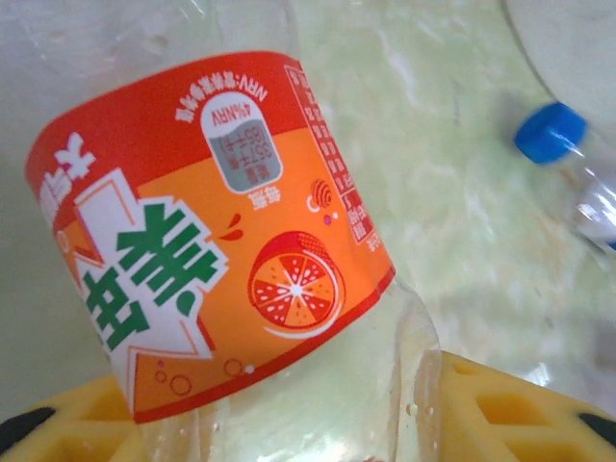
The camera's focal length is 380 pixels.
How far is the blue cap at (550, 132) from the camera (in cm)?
20.1
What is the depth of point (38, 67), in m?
0.123
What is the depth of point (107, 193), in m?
0.056
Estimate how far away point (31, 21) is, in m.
0.124
